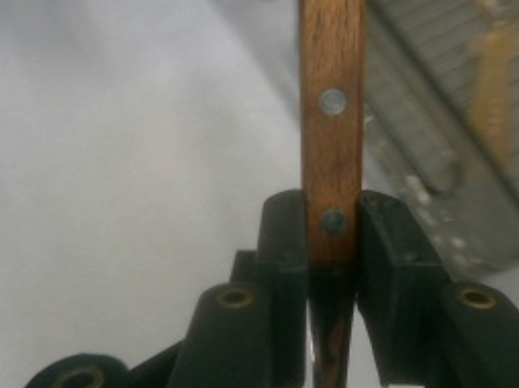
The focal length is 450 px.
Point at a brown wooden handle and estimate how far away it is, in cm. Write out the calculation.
Position in the image: (323, 68)
Endpoints: (301, 109), (360, 109)
Apparent size = 360 - 301 = 59 px
Actual size: about 1.1 cm
Depth = focal length * actual size / apparent size = 450 * 1.1 / 59 = 8.4 cm
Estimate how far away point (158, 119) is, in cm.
21.8
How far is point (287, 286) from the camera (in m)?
0.071
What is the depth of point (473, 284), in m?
0.071
